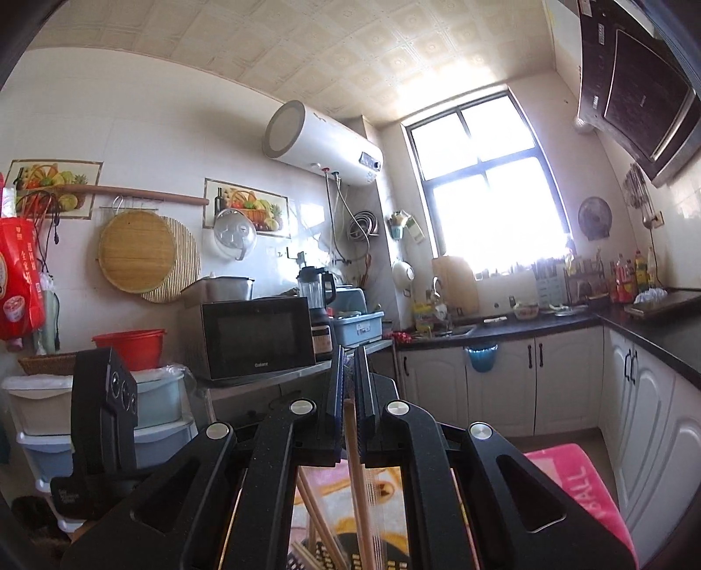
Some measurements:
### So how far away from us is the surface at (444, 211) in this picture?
2.113 metres

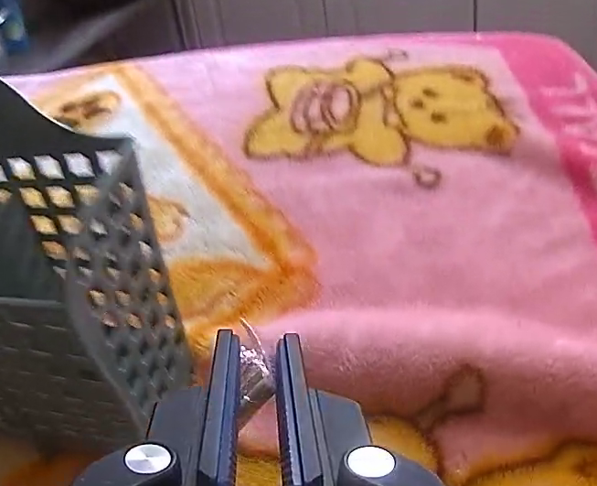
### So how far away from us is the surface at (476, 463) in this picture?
0.211 metres

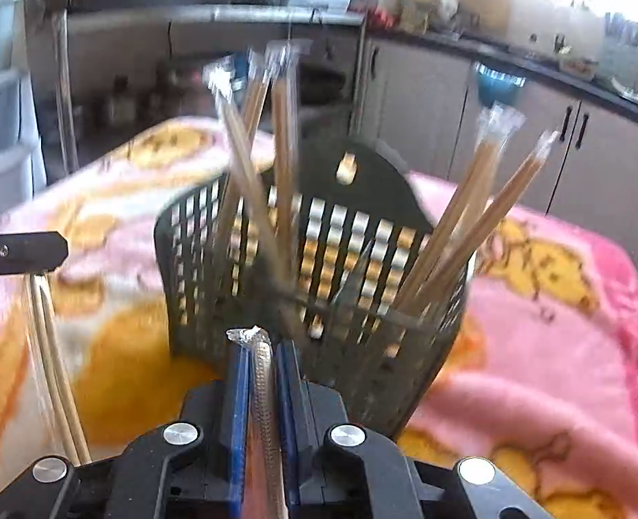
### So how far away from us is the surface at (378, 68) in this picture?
1.504 metres

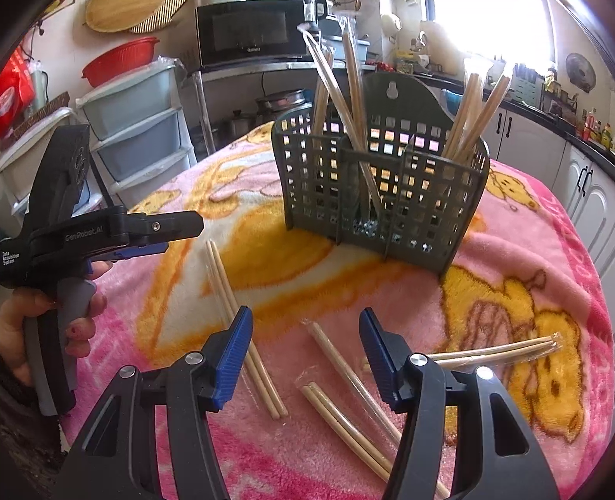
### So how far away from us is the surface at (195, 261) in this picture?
0.232 metres

